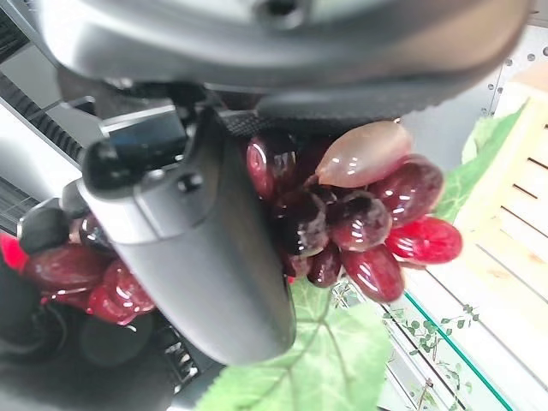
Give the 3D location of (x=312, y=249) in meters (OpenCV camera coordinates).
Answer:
(0.012, 0.011, 0.077)

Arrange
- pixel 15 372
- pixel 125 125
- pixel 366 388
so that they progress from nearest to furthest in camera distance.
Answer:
pixel 125 125, pixel 15 372, pixel 366 388

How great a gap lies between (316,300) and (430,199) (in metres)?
0.061

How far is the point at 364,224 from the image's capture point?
0.074m

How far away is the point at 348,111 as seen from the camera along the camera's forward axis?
0.197ft

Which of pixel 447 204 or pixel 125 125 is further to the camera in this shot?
pixel 447 204

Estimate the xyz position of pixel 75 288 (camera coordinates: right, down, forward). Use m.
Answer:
(-0.076, 0.029, 0.099)

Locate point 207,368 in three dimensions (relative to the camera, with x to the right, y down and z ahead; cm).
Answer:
(-3.4, 8.2, 13.6)

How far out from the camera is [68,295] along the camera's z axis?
0.099 meters

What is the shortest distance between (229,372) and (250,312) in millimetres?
62

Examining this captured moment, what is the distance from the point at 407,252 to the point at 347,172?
0.146ft

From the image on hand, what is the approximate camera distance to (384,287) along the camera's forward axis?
93 millimetres

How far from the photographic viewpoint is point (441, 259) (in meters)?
0.098

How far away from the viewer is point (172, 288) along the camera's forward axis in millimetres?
55

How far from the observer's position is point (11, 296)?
84 mm

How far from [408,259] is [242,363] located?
73 mm

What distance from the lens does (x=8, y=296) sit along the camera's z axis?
8.4 cm

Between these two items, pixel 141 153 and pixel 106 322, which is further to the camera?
pixel 106 322

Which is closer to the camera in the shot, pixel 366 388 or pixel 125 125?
pixel 125 125

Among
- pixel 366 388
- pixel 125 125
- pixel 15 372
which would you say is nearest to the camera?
pixel 125 125

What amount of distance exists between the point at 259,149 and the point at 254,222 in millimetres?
26

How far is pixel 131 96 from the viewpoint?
5.0 cm
